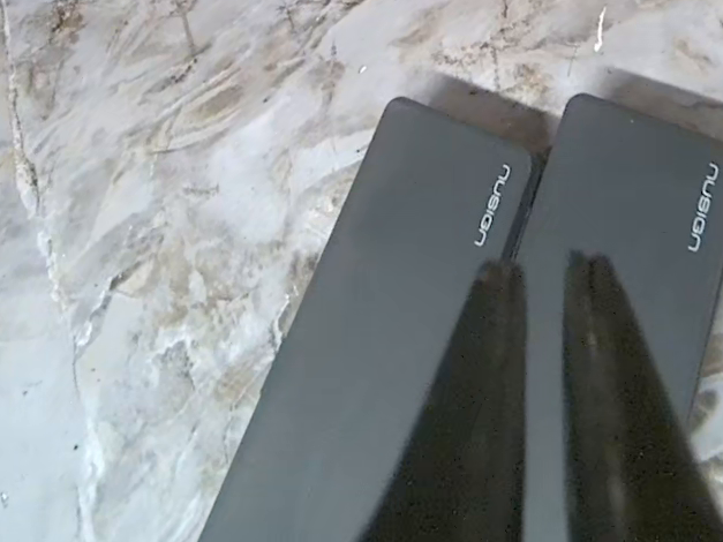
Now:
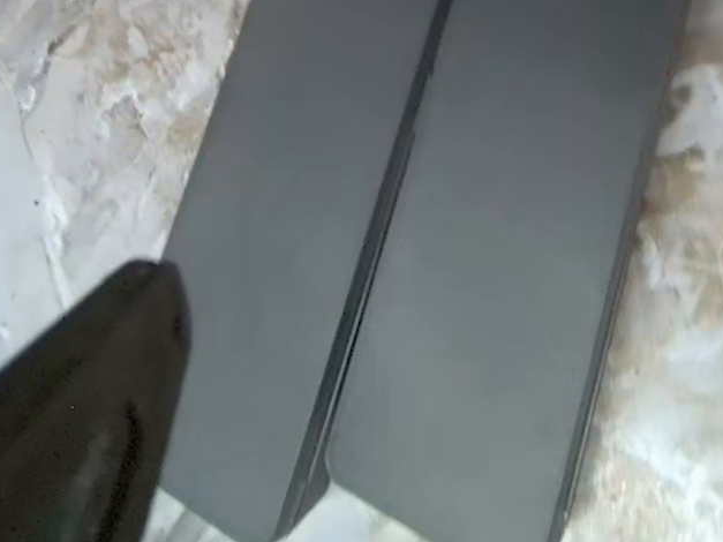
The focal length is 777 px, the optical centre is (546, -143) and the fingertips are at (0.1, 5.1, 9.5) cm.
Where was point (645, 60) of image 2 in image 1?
[677, 363]
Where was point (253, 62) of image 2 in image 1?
[314, 326]
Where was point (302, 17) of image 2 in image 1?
[365, 285]
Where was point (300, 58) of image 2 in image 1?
[359, 325]
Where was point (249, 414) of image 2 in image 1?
out of view
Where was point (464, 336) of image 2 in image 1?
out of view
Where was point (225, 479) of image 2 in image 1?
out of view
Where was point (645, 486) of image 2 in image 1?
out of view
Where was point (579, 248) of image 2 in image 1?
out of view
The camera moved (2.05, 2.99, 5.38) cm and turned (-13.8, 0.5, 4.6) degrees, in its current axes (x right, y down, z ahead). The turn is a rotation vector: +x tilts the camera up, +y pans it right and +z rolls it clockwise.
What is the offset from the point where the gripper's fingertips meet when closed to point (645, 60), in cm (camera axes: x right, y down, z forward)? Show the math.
Match in image 1: (677, 363)
Lens distortion: small, but non-square pixels can throw off triangulation
Depth ≈ 22.0 cm
Right of the camera ≈ 2.8 cm
Down from the camera ≈ 5.4 cm
From the fingertips = (right, down, depth) − fingertips = (2.8, 5.4, 22.0) − (0.1, 5.1, 9.5) = (2.7, 0.3, 12.5) cm
If I closed now, would that point be between the fingertips? no
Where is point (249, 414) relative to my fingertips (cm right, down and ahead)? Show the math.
Match in image 1: out of view, so can't triangulate
Depth ≈ 22.9 cm
Right of the camera ≈ -8.8 cm
Down from the camera ≈ 15.4 cm
From the fingertips = (right, down, depth) − fingertips = (-8.8, 15.4, 22.9) − (0.1, 5.1, 9.5) = (-8.9, 10.3, 13.4) cm
If I closed now, would that point be between the fingertips? no
